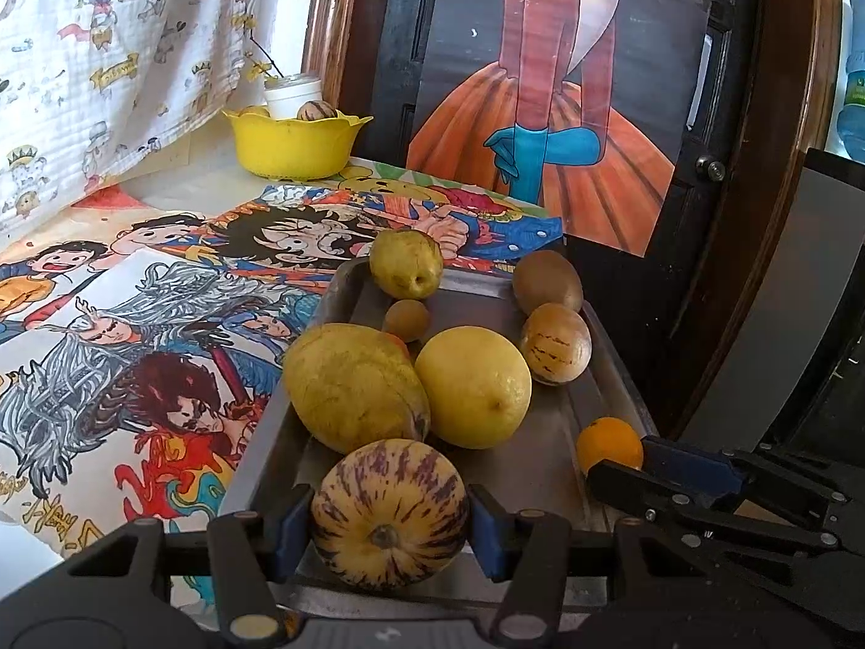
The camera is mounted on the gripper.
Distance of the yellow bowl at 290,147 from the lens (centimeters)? 55.0 centimeters
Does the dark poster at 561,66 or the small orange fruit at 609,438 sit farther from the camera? the dark poster
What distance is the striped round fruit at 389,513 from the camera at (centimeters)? 11.8 centimeters
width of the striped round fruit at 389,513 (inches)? 1.8 inches
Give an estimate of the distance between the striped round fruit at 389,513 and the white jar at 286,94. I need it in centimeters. 60.5 centimeters
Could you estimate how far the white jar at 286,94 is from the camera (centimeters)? 52.5 centimeters
